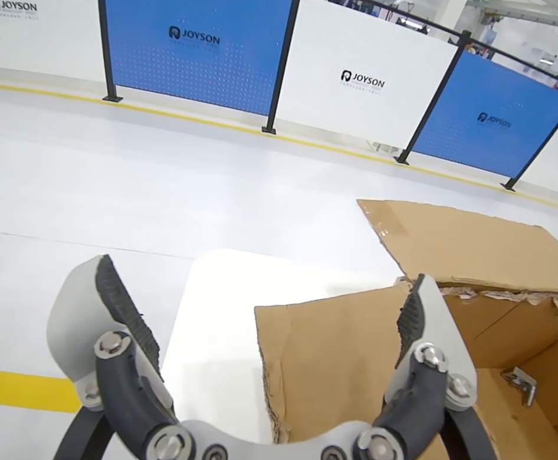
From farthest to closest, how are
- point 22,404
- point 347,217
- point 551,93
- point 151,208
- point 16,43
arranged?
point 551,93 > point 16,43 > point 347,217 > point 151,208 > point 22,404

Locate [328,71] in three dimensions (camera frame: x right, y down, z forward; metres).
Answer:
(0.430, -1.385, 2.615)

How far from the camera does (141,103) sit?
2.717 metres

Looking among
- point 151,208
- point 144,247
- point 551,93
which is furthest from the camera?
point 551,93

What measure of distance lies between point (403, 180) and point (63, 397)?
9.832 feet

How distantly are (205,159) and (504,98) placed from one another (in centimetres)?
286.7

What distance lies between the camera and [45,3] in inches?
85.69

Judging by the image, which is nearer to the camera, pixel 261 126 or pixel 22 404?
pixel 22 404

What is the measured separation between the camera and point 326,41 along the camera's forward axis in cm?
247.0

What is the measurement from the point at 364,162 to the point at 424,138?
0.681 metres

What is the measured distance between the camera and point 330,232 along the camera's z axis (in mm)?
1805

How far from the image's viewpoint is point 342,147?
3167mm

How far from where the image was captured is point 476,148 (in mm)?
3074

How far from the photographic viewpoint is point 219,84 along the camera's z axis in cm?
262.8

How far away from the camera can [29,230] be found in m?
1.208

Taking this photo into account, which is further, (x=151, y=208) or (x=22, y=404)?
(x=151, y=208)

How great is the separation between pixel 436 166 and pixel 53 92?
3.901m

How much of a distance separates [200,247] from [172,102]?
1971 millimetres

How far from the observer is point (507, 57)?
2.647 meters

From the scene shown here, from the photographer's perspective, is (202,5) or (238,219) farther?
(202,5)

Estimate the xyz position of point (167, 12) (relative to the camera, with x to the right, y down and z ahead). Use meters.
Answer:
(-0.864, -1.697, 2.278)

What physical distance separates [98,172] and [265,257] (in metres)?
1.669

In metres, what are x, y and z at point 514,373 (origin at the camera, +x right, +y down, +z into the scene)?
(0.333, 0.200, 0.366)
